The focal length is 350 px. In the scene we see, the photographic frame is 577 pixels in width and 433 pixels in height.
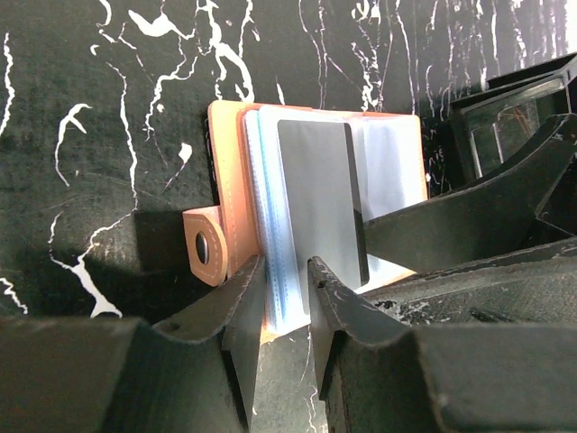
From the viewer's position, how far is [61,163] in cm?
11.0

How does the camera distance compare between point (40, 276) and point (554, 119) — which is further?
point (554, 119)

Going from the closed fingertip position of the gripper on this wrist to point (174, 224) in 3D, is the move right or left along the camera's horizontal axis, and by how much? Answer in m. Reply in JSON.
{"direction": "left", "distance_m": 0.042}

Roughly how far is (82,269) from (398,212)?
14.5 cm

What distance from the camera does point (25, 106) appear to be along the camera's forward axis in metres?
0.10

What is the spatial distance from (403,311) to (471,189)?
104mm

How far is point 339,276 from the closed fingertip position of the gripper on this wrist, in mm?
36

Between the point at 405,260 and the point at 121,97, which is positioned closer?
the point at 121,97

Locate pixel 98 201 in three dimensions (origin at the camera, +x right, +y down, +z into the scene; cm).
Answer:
(-6.4, -0.6, 11.6)

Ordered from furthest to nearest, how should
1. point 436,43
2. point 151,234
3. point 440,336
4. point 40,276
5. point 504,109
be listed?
point 436,43 > point 504,109 > point 151,234 > point 40,276 > point 440,336

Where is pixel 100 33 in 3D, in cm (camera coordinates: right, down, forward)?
(-6.4, -6.3, 11.8)

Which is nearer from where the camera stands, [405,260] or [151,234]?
[151,234]

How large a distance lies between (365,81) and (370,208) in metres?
0.08

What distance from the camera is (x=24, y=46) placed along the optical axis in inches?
4.12

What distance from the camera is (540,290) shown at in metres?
0.09

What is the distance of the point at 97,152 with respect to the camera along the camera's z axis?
117 millimetres

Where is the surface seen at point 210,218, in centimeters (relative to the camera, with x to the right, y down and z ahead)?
(-2.9, 0.0, 12.7)

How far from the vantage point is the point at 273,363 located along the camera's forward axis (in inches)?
6.36

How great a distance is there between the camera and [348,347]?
2.38 inches

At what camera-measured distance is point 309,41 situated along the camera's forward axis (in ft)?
0.60

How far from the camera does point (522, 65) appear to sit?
16.53 inches

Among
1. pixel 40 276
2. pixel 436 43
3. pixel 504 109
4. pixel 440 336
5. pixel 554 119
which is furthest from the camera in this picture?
pixel 436 43

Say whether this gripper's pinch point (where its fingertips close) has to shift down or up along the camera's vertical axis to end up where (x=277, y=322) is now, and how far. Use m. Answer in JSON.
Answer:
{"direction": "down", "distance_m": 0.023}

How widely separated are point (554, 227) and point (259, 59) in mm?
155

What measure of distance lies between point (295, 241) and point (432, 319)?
2.70 inches

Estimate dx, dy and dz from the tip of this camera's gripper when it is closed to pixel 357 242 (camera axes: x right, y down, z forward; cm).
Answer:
(3.7, -0.8, 3.4)

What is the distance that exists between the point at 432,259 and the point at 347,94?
0.341 ft
